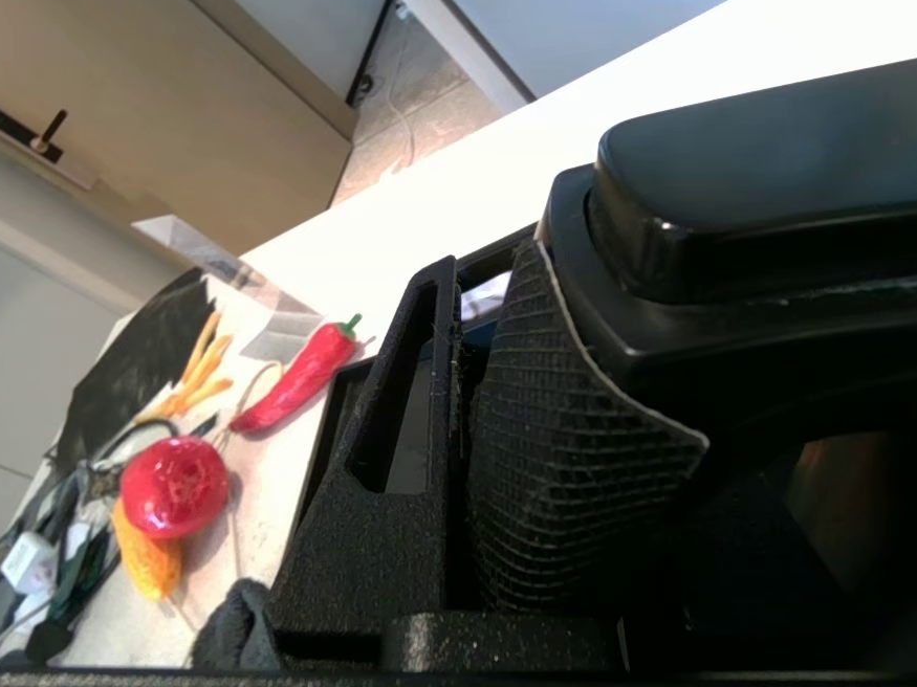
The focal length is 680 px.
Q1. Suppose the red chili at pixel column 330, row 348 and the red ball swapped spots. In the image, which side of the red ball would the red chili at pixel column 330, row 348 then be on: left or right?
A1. left

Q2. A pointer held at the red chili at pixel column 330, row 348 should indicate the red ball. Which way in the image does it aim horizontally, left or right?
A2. left

